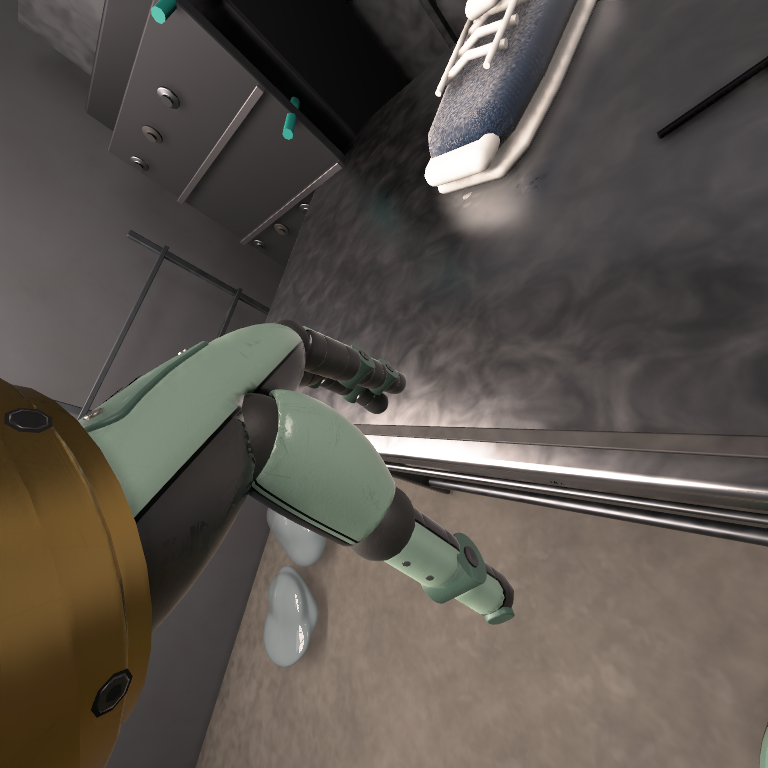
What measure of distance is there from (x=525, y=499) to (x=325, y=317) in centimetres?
75.8

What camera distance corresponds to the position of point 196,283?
1976mm

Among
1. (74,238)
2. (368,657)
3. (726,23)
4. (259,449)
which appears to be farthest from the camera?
(74,238)

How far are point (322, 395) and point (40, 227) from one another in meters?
1.719

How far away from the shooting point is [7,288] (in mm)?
1494

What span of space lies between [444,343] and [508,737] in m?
1.135

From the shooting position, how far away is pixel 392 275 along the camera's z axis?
0.668 meters

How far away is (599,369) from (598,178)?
24.2 cm

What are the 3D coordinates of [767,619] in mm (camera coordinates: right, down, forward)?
(782, 480, 776)

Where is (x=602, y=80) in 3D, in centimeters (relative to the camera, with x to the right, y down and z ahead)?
(28.2, -39.2, 49.1)

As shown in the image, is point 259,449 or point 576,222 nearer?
point 259,449

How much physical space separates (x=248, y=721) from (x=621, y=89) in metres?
2.422

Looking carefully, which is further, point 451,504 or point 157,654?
point 157,654

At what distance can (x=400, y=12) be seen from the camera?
110.4 cm

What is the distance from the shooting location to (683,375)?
11.96 inches

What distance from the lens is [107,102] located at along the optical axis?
1184 millimetres

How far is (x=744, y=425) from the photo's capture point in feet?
0.875

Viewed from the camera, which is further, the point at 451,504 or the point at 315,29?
the point at 451,504

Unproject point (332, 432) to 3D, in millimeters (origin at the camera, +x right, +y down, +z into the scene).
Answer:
(-11, 10, 81)

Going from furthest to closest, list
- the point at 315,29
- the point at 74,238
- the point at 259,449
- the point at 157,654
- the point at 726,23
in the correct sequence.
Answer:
1. the point at 157,654
2. the point at 74,238
3. the point at 315,29
4. the point at 726,23
5. the point at 259,449

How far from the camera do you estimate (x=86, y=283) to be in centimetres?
166.4

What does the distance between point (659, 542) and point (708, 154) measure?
92.4 centimetres

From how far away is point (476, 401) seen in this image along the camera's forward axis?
437 mm
